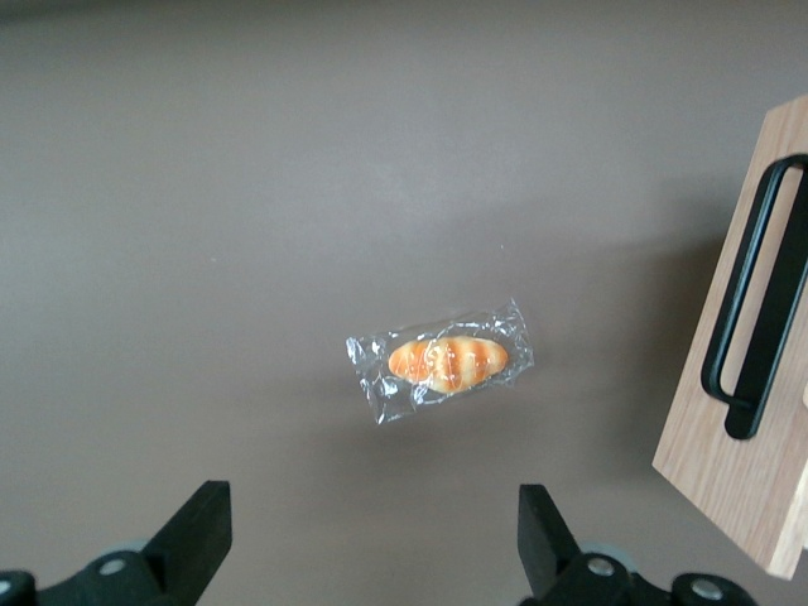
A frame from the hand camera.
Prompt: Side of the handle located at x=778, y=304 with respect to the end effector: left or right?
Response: right

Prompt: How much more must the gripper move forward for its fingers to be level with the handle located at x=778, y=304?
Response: ~146 mm

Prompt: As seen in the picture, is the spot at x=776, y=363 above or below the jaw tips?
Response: above

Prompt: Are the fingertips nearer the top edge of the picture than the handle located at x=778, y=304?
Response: no

